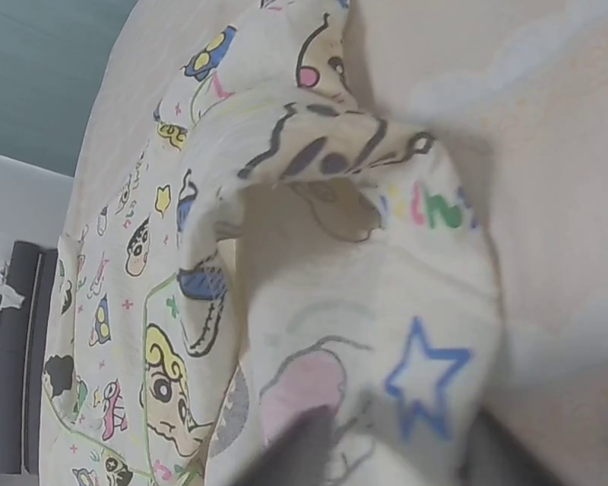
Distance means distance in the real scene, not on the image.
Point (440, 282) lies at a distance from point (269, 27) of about twelve centimetres.
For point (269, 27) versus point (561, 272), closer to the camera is point (561, 272).
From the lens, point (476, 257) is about nine centimetres away.
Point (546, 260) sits eight centimetres from the camera.
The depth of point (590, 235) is seven centimetres.
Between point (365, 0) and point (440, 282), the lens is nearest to point (440, 282).
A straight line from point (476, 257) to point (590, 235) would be three centimetres long.
